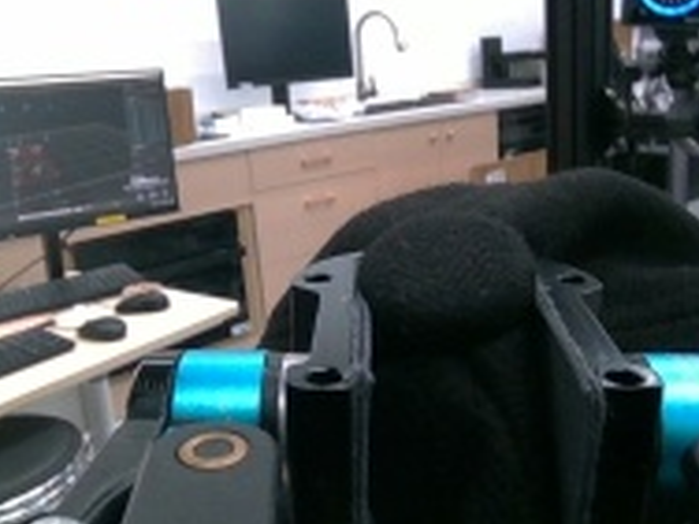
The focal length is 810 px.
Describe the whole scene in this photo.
A gripper with black jaws and bright blue parts is in the foreground, with black fabric between its jaws. Behind it is a room with a desk holding a monitor, keyboards and mice on the left. Further back, a counter with light wood cabinets has another monitor and a curved faucet.
Find the distance between the black hat at 455,284 and the camera. Use cm. No need to be exact. Don't use digits.
eleven centimetres
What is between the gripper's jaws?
A soft black fabric item is between the jaws.
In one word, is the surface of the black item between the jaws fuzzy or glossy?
Fuzzy
